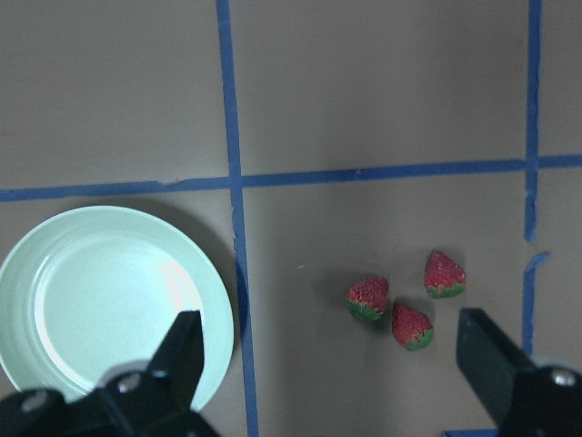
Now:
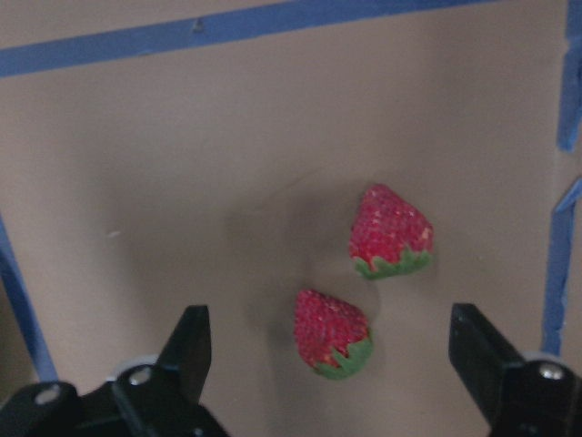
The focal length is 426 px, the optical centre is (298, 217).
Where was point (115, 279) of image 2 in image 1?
[297, 291]
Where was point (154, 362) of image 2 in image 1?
on the gripper
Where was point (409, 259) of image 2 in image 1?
[456, 287]
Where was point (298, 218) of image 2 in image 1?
[396, 265]
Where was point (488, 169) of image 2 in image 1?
[491, 248]
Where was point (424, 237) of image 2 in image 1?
[462, 277]
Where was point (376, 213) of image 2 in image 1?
[440, 264]
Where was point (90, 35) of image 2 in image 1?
[310, 173]
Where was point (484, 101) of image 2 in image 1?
[489, 215]
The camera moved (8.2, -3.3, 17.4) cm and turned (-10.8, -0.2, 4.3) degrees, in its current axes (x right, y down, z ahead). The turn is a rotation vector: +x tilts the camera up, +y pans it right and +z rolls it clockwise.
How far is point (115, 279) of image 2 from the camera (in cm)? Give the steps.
Same point in image 1: (297, 291)
Lens distortion: small
With the camera's turn undone = (297, 291) rotated by (10.8, 0.2, -4.3) degrees = (301, 210)
Disparity in x = 301 - 115 = 186 px
Pixels from centre = 301 - 298 = 3 px
Depth = (focal length * move right - pixels from centre * move ahead) / disparity = (426 * 8.2 - 3 * 17.4) / 186 = (3493.2 - 52.2) / 186 = 3441 / 186 = 18.5 cm
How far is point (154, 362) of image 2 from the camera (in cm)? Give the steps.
Same point in image 1: it moves with the camera, so can't triangulate
Depth by eye: about 11.1 cm
